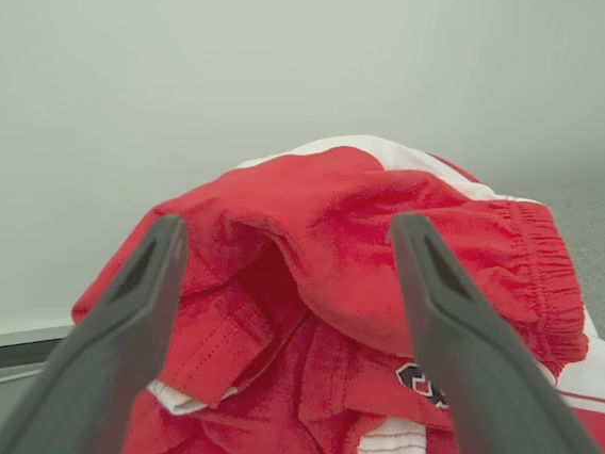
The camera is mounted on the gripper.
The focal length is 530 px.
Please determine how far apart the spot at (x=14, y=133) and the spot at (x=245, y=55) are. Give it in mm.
About 224mm, straight-line.

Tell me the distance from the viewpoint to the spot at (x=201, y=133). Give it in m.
About 0.499m.

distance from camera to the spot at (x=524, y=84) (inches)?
It's 21.9in away.

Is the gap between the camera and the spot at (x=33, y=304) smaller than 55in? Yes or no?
yes

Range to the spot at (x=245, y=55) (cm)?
Roughly 47.7cm.

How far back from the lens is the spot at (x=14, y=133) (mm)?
Around 457mm.

